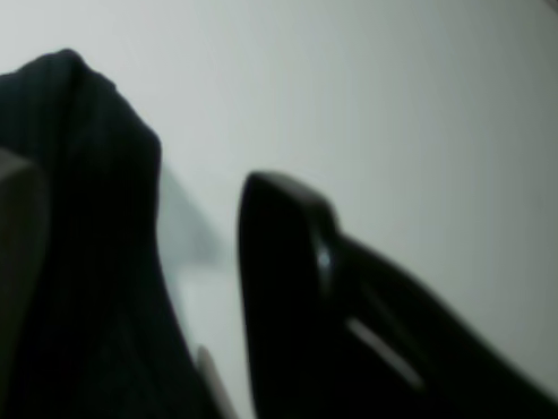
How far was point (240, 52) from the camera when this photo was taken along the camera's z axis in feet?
0.886

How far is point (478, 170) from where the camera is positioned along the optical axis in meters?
0.312

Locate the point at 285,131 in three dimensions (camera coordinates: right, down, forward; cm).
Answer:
(0.1, -3.1, 26.7)

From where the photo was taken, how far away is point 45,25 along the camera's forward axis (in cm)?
22.9

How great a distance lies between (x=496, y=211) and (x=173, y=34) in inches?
6.39

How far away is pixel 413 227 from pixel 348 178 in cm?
3.5

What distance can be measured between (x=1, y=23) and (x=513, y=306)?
239 millimetres

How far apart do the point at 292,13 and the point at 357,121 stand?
0.056 meters

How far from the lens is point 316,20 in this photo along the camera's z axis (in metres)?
0.296

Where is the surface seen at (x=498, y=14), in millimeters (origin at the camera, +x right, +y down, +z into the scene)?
(104, -96, 356)

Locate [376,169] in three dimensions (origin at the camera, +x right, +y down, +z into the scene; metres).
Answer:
(0.038, -0.016, 0.284)

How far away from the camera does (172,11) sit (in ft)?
0.854

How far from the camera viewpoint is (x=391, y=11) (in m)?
0.321

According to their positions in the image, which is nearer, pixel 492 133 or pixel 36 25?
pixel 36 25

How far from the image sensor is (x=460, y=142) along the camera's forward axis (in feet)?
1.025

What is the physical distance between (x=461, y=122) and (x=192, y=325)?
16.7 centimetres

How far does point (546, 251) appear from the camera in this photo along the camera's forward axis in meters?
0.314

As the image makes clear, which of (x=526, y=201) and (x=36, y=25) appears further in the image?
(x=526, y=201)

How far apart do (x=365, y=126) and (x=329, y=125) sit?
0.018 metres

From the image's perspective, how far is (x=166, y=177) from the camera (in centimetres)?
23.3
